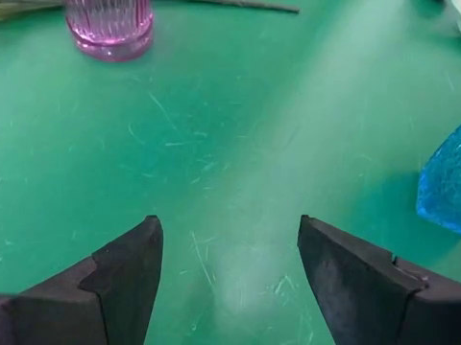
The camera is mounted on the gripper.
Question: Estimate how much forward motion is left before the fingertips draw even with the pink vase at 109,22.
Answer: Roughly 13.8 cm ahead of the tips.

